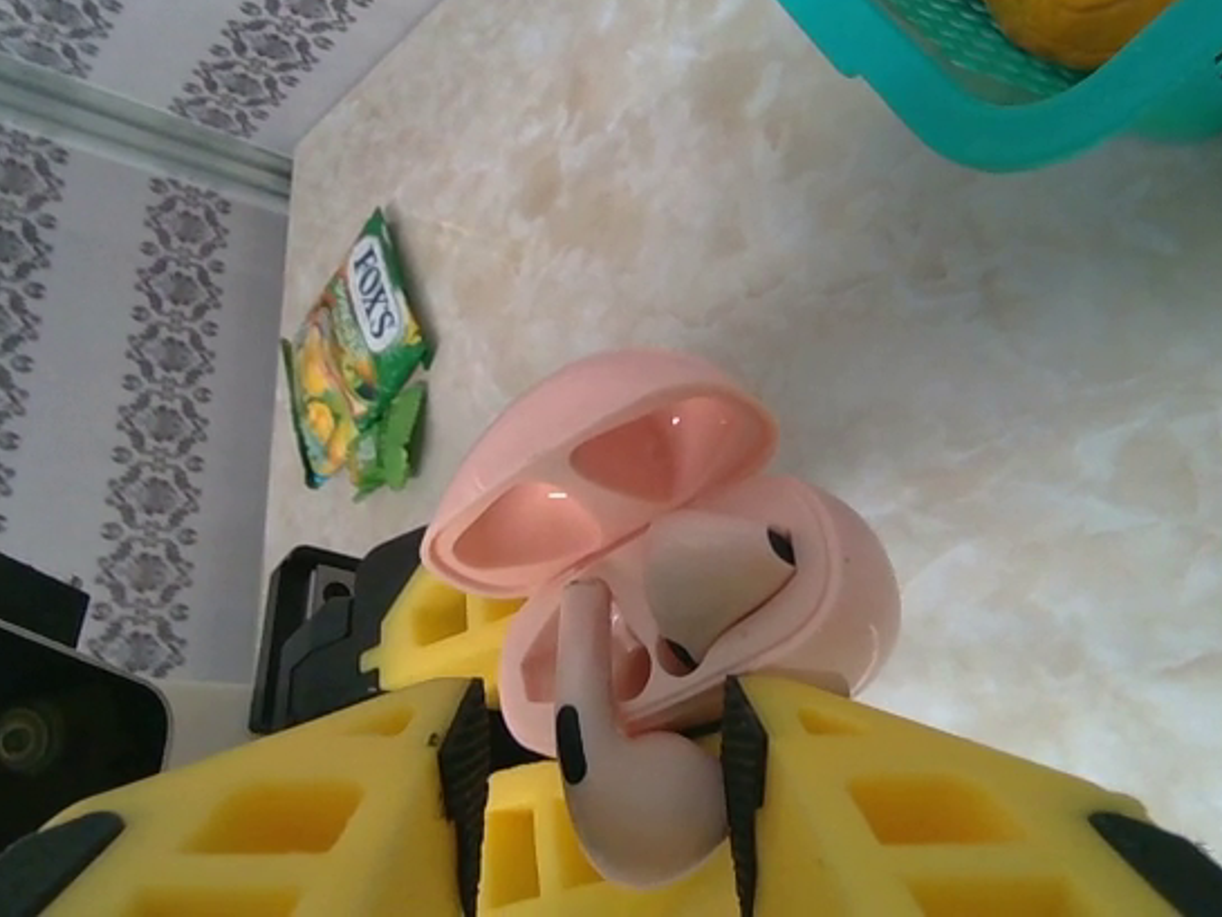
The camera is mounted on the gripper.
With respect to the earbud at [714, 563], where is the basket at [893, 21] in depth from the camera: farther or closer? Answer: farther
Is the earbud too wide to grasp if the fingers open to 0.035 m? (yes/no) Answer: No
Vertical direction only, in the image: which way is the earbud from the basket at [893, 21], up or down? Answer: down
